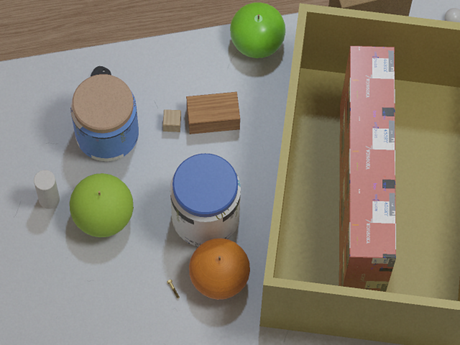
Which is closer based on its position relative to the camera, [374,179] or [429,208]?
[374,179]

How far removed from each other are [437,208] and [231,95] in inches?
12.20

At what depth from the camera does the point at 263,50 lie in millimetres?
2282

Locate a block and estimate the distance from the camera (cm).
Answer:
(213, 113), 225.6 cm

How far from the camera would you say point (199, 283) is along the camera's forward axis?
2151 millimetres

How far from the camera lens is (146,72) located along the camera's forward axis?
2.317 m

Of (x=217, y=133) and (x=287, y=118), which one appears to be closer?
(x=287, y=118)

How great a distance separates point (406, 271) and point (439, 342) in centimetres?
11.2

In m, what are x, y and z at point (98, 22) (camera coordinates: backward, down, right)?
(-3.101, -0.273, -0.240)

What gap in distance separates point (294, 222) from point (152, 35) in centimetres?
94.0

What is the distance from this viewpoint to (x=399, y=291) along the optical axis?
2201mm

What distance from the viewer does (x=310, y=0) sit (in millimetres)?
3122

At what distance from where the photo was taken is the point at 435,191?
2253mm

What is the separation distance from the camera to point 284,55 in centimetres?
232.9

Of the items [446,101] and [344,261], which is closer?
[344,261]

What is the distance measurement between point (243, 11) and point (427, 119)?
0.287 metres

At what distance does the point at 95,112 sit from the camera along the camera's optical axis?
217.9cm

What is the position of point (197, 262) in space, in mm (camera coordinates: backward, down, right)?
(-2151, 114, -41)

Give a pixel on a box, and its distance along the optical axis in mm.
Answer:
[367, 169], 2065 mm
